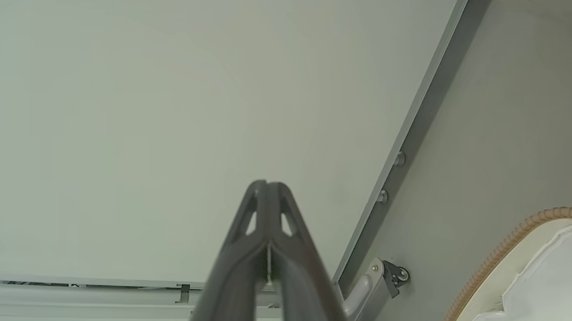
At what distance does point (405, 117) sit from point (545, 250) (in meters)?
0.394

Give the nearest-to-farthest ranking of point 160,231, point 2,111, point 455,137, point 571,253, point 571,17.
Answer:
point 571,17 < point 571,253 < point 2,111 < point 455,137 < point 160,231

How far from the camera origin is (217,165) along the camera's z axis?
717 mm

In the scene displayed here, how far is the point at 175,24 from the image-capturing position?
1.835 ft

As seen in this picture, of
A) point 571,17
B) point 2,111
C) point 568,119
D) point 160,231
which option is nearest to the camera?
point 571,17

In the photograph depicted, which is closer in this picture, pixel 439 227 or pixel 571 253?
pixel 571 253

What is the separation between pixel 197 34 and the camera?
575 millimetres

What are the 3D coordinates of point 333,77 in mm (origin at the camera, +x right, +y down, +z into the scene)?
(90, -158, 660)

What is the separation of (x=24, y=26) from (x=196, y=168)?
0.389 metres

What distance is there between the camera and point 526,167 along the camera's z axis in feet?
1.808

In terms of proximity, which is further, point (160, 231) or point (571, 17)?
point (160, 231)

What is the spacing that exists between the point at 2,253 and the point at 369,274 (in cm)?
86.1

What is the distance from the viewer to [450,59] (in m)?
0.736

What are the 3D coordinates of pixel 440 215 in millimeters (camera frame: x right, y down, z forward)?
(314, 112, 718)

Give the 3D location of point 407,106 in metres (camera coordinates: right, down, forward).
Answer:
(0.248, -0.111, 0.722)

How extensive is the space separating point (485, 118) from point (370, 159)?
9.16 inches

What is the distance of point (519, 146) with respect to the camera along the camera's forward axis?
566mm

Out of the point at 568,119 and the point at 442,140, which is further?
the point at 442,140

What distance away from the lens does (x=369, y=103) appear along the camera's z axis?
2.306ft

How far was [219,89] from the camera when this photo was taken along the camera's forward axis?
24.92 inches

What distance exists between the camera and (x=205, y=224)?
31.33 inches

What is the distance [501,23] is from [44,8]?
770 mm

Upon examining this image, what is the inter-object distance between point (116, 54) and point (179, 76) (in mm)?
112
